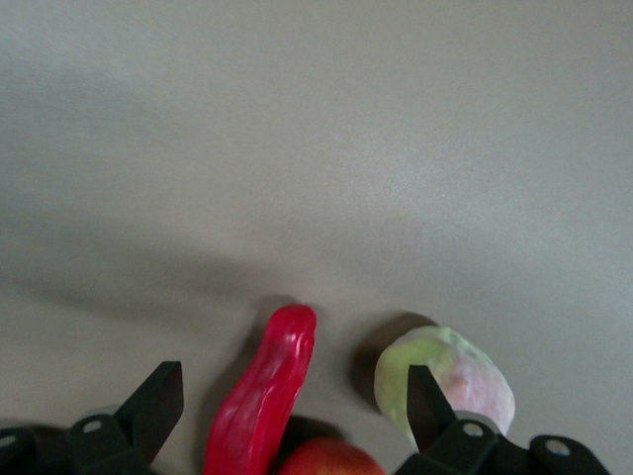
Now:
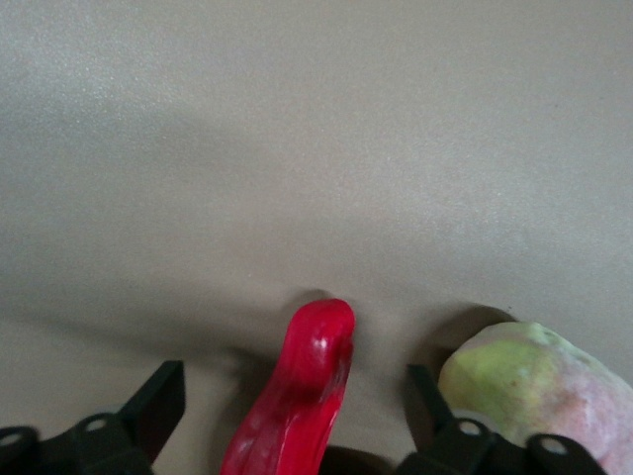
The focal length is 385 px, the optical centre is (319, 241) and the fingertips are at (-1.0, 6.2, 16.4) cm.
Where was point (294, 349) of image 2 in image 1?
[271, 341]
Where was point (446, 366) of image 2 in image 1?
[382, 357]
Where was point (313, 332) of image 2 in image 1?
[286, 328]
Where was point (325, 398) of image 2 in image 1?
[292, 379]
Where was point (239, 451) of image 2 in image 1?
[226, 415]
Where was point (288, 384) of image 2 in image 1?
[265, 367]
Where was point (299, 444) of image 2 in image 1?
[271, 411]
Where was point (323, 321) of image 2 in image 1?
[294, 321]
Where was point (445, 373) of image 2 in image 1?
[381, 362]
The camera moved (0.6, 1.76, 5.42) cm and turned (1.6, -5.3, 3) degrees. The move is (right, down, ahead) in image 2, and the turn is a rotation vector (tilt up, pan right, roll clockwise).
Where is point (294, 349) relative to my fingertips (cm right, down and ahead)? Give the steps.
Match in image 1: (271, 341)
Lens distortion: small
With the camera's turn undone = (271, 341) rotated by (-1.6, 5.3, -3) degrees = (312, 353)
Disparity in x = 312 - 294 = 18 px
Pixels from centre = 312 - 319 = -7 px
Depth = (focal length * move right - pixels from centre * move ahead) / disparity = (385 * 0.6 - (-7) * 5.42) / 18 = (231 - (-37.94)) / 18 = 268.94 / 18 = 14.9 cm
Right of the camera = (x - centre x) * depth / focal length = (294 - 319) * 14.9 / 385 = -1.0 cm
Down from the camera = (y - centre y) * depth / focal length = (349 - 241) * 14.9 / 385 = 4.2 cm
Offset = (right, down, depth) - fingertips = (-1.0, 4.2, 14.9) - (-1.0, 6.2, 16.4) = (0.0, -2.0, -1.5) cm
Between the fingers? no
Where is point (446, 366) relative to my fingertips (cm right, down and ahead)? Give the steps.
Match in image 1: (382, 357)
Lens distortion: small
With the camera's turn undone = (382, 357) rotated by (-1.6, 5.3, -3) degrees = (426, 367)
Disparity in x = 426 - 446 = -20 px
Pixels from centre = 426 - 319 = 107 px
Depth = (focal length * move right - pixels from centre * move ahead) / disparity = (385 * 0.6 - 107 * 5.42) / (-20) = (231 - 579.94) / (-20) = -348.94 / (-20) = 17.4 cm
Right of the camera = (x - centre x) * depth / focal length = (446 - 319) * 17.4 / 385 = 5.7 cm
Down from the camera = (y - centre y) * depth / focal length = (366 - 241) * 17.4 / 385 = 5.6 cm
Offset = (right, down, depth) - fingertips = (5.7, 5.6, 17.4) - (-1.0, 6.2, 16.4) = (6.7, -0.6, 1.0) cm
Between the fingers? no
